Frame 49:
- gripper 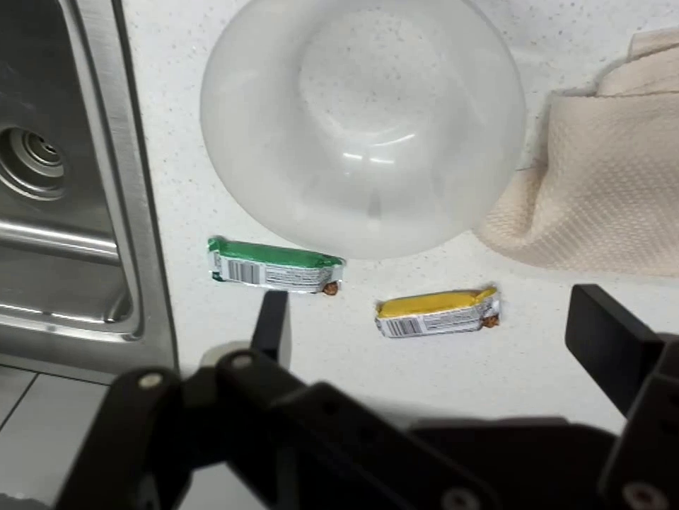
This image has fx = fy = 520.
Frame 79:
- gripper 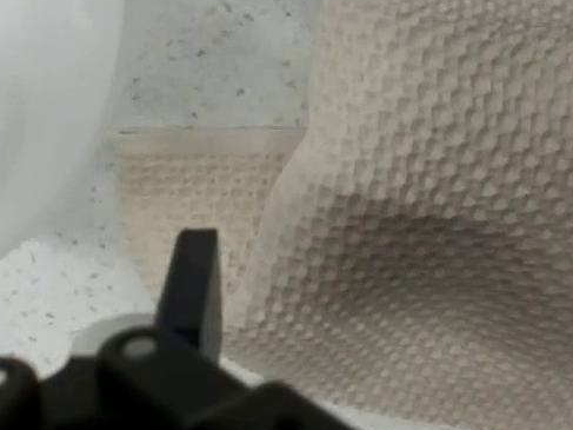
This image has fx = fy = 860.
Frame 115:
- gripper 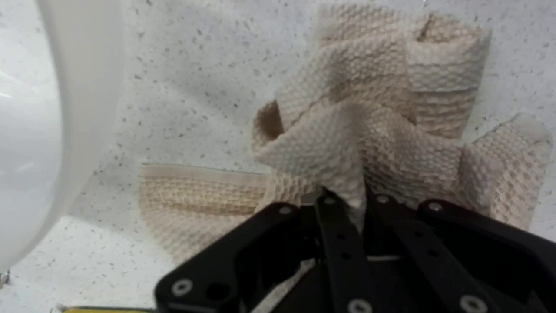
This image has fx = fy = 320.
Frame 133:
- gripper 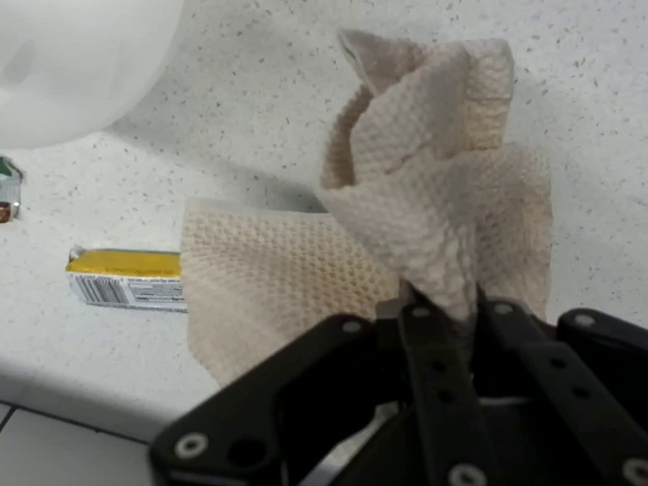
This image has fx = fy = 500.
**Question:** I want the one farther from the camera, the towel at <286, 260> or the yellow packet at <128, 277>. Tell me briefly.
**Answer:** Farther: the yellow packet

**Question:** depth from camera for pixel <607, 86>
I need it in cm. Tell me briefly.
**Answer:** 24.4 cm, roughly.

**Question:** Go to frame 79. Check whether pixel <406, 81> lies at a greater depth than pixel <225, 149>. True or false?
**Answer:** false

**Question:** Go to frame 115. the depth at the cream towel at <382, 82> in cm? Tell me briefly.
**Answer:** That's 14.8 cm.

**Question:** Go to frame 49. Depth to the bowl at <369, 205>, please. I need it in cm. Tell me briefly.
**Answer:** Maybe 42.3 cm.

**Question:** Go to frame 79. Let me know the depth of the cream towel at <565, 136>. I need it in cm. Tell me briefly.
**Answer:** Maybe 18.8 cm.

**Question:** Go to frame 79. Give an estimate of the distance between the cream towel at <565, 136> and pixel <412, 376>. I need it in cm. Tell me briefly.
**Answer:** Somewhere around 7.7 cm.

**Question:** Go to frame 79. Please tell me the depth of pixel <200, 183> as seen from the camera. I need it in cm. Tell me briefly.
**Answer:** Around 26.5 cm.

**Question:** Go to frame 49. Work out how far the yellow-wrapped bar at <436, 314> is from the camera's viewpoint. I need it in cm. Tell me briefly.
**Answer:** It's 50.2 cm away.

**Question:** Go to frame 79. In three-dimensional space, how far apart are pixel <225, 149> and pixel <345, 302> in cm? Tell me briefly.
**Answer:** ~7.3 cm

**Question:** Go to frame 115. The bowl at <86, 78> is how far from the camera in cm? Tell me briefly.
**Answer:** 16.7 cm.

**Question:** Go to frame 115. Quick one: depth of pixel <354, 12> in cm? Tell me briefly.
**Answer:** The depth is 14.2 cm.

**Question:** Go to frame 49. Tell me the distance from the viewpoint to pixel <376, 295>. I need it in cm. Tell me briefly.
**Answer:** It's 52.5 cm away.

